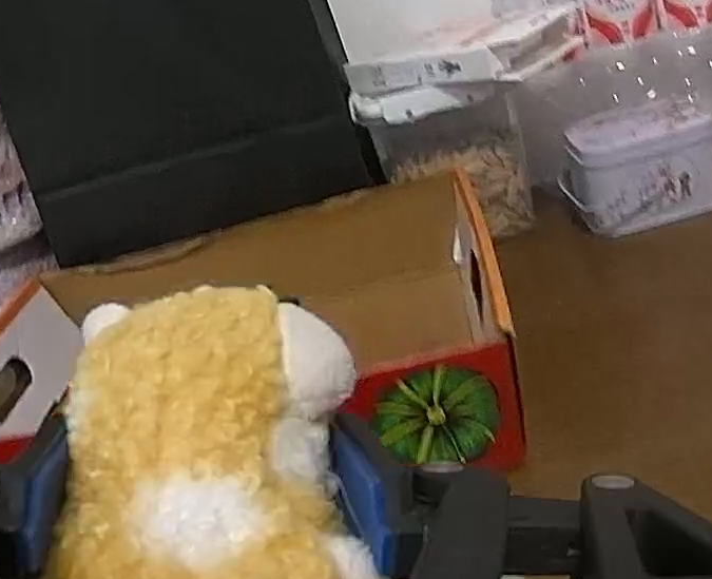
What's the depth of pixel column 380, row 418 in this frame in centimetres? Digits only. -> 33.6
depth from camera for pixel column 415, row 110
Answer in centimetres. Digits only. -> 51.6
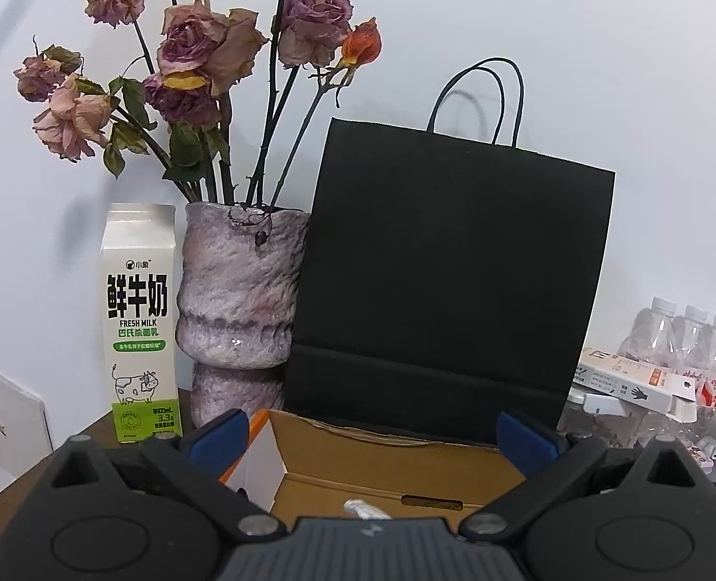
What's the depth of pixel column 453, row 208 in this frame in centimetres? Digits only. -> 30.4
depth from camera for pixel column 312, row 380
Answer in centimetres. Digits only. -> 33.8
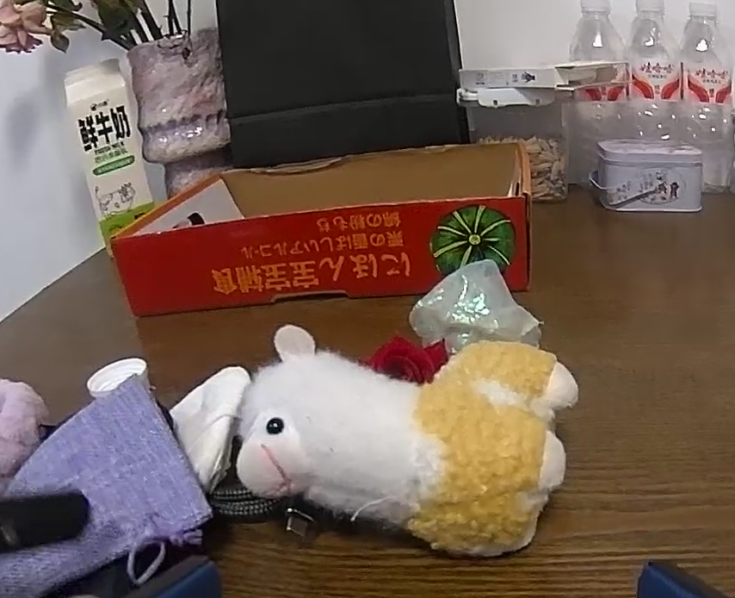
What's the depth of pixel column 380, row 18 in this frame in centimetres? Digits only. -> 61.5
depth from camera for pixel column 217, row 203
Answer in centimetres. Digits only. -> 66.7
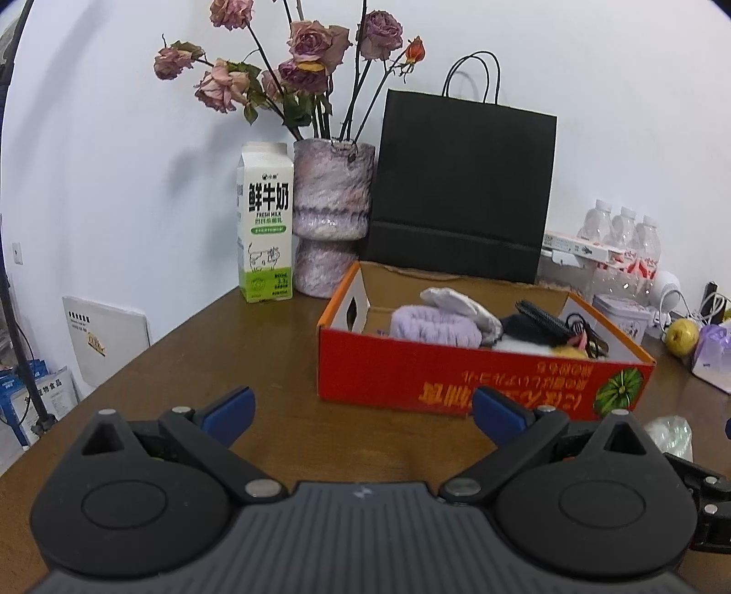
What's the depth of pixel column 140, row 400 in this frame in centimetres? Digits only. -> 24.8
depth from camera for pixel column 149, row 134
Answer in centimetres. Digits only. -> 58.5
